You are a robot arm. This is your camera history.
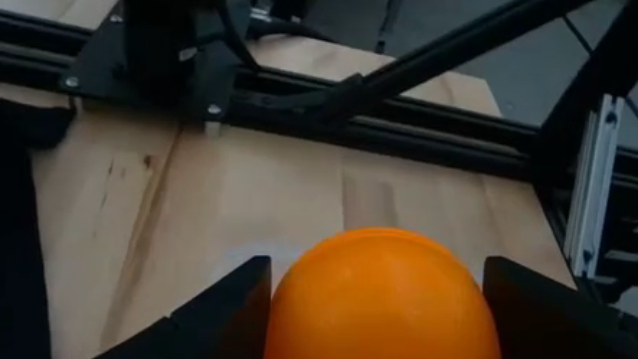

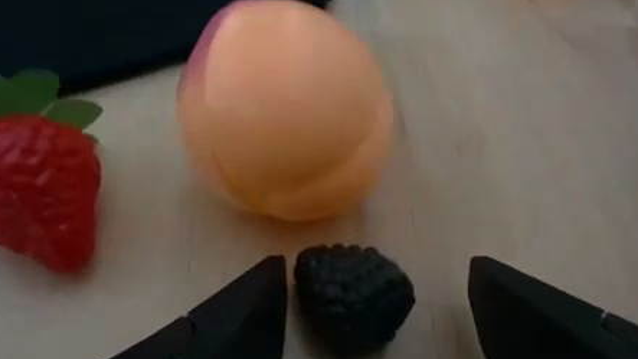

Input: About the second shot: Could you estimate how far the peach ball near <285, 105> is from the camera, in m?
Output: It's 0.093 m away.
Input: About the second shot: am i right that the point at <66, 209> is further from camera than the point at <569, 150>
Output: no
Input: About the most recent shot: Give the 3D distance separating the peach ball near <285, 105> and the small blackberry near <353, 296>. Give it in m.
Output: My estimate is 0.040 m.
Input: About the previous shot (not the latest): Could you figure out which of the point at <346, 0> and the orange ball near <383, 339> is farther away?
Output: The point at <346, 0>, by depth.
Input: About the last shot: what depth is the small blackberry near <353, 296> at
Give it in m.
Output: It's about 0.092 m away.
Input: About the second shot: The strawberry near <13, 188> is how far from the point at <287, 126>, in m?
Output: That's roughly 0.057 m.
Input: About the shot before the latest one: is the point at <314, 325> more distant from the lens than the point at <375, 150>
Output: no
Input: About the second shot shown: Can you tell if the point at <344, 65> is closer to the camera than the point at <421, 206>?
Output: yes
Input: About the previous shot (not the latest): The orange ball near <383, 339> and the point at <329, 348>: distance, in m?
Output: 0.011 m or so.
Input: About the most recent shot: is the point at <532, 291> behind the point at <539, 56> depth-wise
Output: no
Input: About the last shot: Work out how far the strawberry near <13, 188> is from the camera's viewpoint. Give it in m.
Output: About 0.097 m from the camera.
